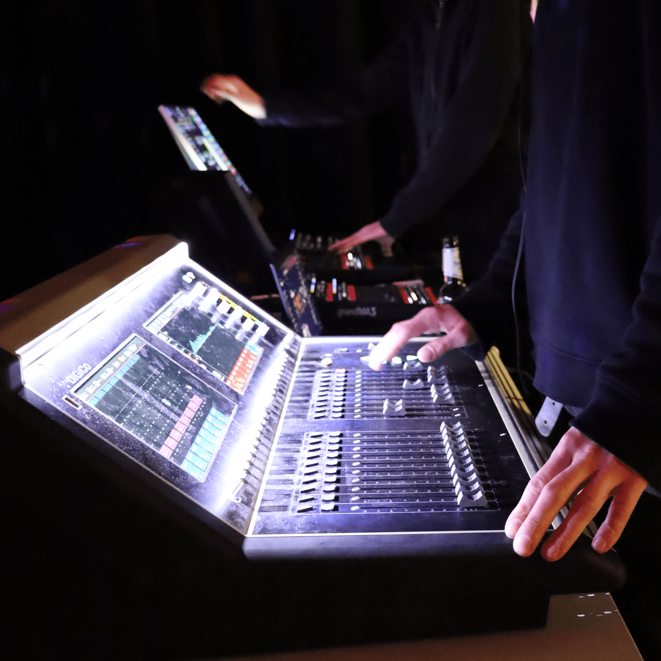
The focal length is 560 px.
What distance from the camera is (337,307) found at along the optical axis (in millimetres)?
1521

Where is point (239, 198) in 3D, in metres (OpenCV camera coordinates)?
(-0.24, -0.35, 1.49)

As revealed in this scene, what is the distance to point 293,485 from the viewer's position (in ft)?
2.28

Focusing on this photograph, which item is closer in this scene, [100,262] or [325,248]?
[100,262]

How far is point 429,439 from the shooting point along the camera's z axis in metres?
0.79

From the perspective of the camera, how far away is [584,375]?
0.87m

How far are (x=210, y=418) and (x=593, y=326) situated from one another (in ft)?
1.91

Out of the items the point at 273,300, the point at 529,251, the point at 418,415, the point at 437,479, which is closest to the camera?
the point at 437,479

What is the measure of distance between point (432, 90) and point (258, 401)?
5.48ft

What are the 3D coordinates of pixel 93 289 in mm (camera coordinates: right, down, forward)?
(-312, -55, 734)

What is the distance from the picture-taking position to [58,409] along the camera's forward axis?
53 cm

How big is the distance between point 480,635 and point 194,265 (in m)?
0.80

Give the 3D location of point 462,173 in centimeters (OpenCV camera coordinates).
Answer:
(45, -53, 189)

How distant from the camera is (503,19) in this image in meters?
1.69

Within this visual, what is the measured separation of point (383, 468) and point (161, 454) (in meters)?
0.28

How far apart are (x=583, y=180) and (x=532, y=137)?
0.82 feet

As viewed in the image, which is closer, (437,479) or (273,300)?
(437,479)

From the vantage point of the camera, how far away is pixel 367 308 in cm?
152

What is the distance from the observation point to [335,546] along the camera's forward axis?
22.5 inches

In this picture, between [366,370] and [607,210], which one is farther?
[366,370]

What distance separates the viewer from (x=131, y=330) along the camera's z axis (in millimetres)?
761

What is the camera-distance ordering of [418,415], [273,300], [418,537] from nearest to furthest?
[418,537]
[418,415]
[273,300]

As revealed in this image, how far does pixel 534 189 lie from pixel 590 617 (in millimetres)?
668
